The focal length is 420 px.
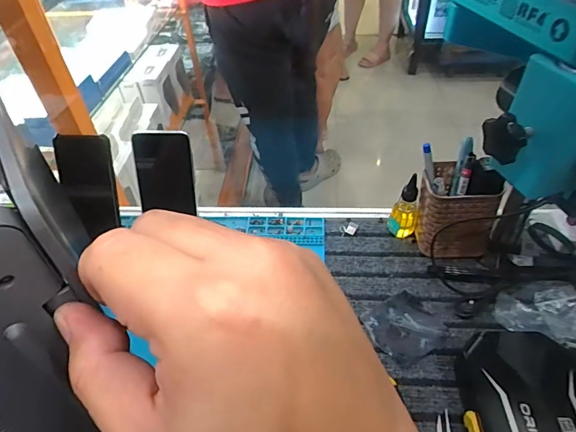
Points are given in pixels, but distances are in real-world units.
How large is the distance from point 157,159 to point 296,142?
2.913ft

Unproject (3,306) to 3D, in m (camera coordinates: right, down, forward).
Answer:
(-0.096, 0.031, 0.141)

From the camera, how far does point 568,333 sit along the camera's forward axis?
1.525 ft

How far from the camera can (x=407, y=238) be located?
58.9 cm

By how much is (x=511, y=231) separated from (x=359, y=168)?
1.490 meters

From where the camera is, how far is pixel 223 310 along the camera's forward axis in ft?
0.366

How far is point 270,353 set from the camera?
11.4cm

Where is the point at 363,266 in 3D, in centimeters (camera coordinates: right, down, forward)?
(10.1, 6.7, 55.8)

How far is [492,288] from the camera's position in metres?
0.501

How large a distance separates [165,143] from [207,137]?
87.7 centimetres

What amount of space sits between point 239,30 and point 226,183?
0.815 m

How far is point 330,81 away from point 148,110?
1.016 meters

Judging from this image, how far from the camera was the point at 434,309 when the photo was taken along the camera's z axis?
19.85 inches

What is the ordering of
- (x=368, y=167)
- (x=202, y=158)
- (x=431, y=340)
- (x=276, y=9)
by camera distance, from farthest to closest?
(x=368, y=167) → (x=202, y=158) → (x=276, y=9) → (x=431, y=340)

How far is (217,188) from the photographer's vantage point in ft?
4.726

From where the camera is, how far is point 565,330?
1.534 feet

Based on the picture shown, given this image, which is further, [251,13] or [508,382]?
[251,13]

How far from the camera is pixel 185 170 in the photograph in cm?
55.1

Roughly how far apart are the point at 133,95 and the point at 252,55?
36.3 centimetres

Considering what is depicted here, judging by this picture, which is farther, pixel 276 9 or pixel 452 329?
pixel 276 9

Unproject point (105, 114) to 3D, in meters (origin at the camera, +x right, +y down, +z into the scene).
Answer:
(-0.411, -0.228, 0.944)

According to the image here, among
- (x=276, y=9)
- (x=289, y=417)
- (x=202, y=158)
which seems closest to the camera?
(x=289, y=417)

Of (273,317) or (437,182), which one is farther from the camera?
(437,182)
